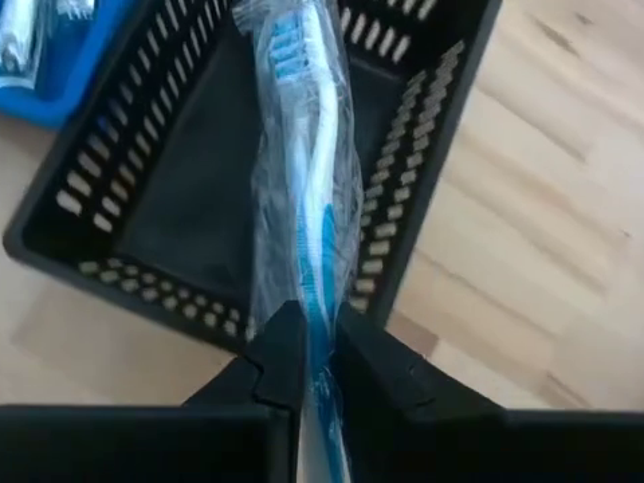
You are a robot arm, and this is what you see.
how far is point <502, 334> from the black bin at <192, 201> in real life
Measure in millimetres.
149 mm

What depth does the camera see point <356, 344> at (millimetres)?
82 mm

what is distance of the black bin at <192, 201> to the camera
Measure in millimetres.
180 mm

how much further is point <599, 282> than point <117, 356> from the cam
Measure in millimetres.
50 mm

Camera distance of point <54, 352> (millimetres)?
162 mm

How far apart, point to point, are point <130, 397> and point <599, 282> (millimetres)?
217 mm

